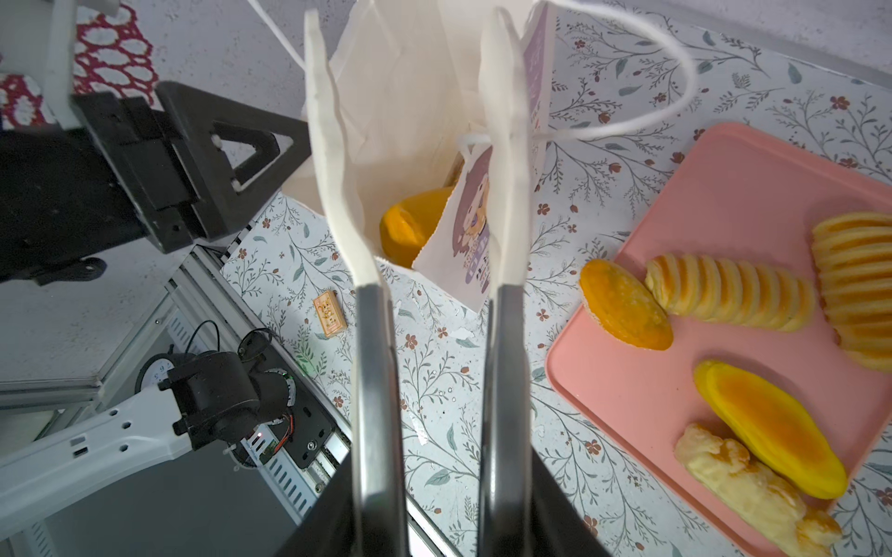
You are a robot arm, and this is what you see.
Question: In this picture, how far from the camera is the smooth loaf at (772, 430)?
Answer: 28 cm.

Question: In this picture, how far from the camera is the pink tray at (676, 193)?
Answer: 39 cm.

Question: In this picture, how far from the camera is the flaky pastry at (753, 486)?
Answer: 26 cm.

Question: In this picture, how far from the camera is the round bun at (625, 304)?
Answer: 32 cm.

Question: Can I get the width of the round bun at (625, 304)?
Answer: 6 cm.

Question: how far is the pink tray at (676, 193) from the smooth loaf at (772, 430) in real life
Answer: 25 cm.

